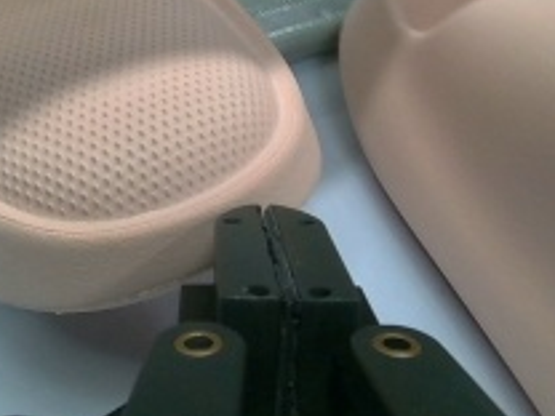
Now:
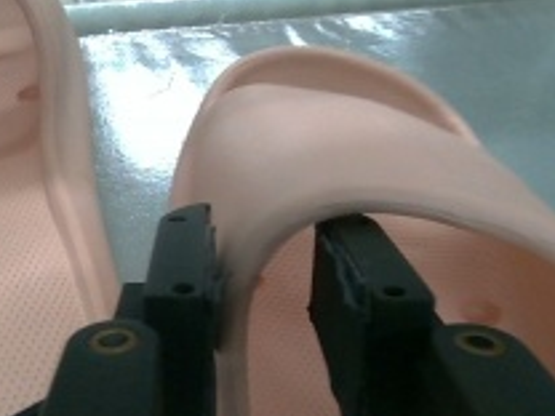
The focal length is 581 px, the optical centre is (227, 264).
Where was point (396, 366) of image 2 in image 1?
on the gripper
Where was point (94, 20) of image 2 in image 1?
out of view
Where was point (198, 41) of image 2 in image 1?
out of view
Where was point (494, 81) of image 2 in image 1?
out of view
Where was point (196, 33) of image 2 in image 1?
out of view
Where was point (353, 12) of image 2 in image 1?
out of view
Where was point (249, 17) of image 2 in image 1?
out of view
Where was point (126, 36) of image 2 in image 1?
out of view
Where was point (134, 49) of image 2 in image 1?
out of view
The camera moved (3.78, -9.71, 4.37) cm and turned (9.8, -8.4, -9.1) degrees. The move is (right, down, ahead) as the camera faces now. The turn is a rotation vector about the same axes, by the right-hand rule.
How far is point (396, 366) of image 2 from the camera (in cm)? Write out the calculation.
In image 1: it moves with the camera, so can't triangulate
Estimated depth ≈ 8.0 cm
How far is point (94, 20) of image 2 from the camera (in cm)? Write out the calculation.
In image 1: out of view, so can't triangulate
Estimated depth ≈ 28.8 cm
